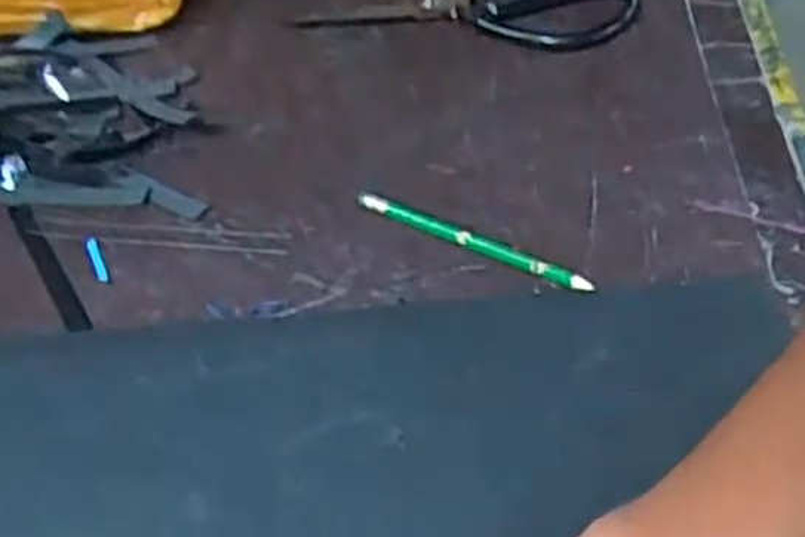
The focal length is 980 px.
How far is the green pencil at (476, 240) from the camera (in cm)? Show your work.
Opposite edges: (358, 196), (595, 290)
Actual size parallel to the image plane ≈ 13.2 cm
Apparent size = √((595 − 358)² + (290 − 196)²) = 255 px
Distance = focal length × actual size / apparent size = 980 × 13.2 / 255 = 50.7 cm
